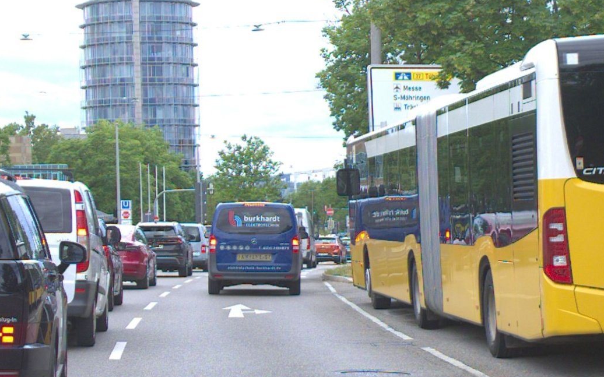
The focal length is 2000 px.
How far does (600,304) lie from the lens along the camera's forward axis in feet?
58.2

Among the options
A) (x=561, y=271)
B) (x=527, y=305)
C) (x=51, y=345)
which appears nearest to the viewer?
(x=51, y=345)

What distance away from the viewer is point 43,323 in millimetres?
10904

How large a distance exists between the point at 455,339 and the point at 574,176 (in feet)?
21.5

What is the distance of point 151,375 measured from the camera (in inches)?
727

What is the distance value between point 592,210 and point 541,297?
4.92 ft

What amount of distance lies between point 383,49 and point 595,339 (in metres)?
38.0

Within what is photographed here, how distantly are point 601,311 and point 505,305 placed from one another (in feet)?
11.8

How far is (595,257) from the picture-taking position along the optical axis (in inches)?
697

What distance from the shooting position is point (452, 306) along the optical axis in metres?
25.6

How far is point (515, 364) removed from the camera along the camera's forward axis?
1989 cm

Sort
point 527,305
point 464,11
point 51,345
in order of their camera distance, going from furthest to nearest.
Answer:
point 464,11, point 527,305, point 51,345

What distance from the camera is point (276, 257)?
39354 millimetres

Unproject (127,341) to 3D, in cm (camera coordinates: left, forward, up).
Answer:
(205, 2349, -179)

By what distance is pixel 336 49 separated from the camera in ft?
162

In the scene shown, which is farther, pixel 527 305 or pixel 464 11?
pixel 464 11

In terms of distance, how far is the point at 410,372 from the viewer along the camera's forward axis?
64.0 feet

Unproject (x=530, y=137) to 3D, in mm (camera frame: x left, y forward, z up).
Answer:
(-2173, 19104, 479)

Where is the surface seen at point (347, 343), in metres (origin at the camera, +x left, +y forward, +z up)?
(-0.54, 23.45, -1.81)

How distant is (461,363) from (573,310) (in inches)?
103

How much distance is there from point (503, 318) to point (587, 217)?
3.78 m

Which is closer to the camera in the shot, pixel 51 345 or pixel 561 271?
pixel 51 345
